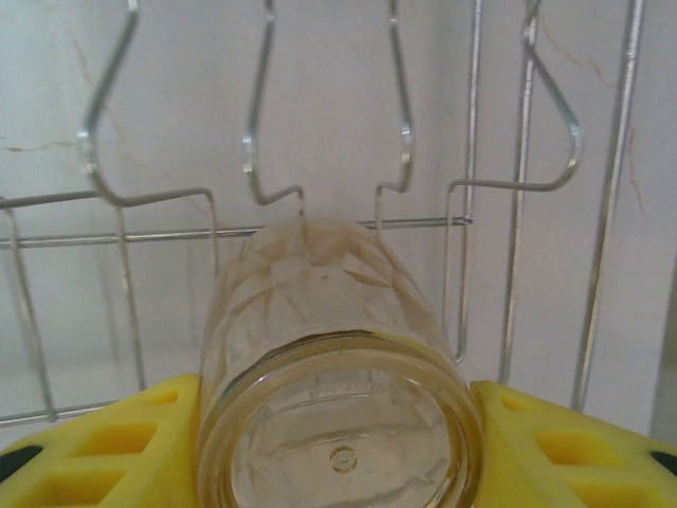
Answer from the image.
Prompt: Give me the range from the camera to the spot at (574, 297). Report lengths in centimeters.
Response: 22.3 cm

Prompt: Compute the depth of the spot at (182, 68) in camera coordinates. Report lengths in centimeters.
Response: 15.4 cm

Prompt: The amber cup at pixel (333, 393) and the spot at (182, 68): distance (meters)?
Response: 0.135 m

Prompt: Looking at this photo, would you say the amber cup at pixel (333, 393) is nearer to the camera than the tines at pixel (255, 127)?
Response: yes

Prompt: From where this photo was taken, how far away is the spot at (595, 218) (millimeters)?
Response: 215 mm

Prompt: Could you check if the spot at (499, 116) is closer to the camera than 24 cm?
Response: yes

